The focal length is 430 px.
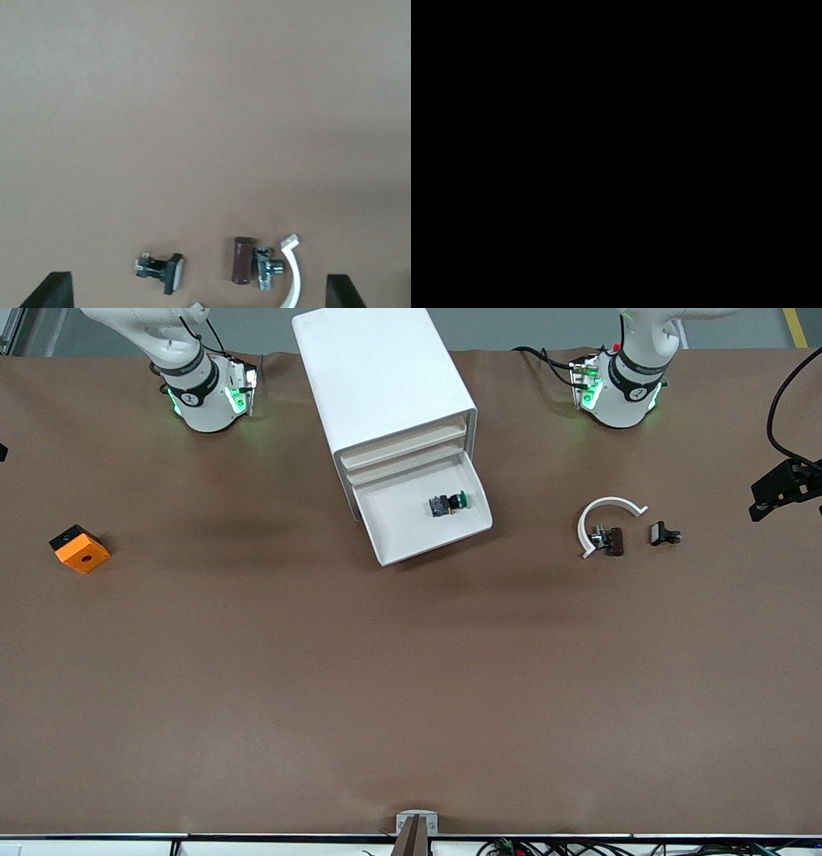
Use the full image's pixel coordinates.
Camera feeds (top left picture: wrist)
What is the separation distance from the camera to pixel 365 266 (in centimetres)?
62.3

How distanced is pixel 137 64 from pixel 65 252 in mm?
293

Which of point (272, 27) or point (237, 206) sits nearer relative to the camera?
point (272, 27)

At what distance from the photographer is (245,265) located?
60.5 centimetres

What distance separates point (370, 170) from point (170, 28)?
13.50 inches

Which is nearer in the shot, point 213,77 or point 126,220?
point 213,77

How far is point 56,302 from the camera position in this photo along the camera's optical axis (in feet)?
0.466

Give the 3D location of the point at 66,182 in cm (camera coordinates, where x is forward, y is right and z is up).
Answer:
(62.5, -19.7, -4.0)

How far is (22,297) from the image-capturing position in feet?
2.150

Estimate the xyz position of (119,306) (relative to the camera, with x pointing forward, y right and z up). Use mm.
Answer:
(650, -127, -225)

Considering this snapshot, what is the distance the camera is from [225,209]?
619 millimetres

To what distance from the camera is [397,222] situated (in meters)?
0.611

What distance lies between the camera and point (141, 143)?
611 mm

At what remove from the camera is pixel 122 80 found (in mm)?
598

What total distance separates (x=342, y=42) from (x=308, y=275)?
1.105 ft

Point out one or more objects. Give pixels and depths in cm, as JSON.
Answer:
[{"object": "clips", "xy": [251, 260], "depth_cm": 60.2}]

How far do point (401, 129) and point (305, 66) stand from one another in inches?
6.40
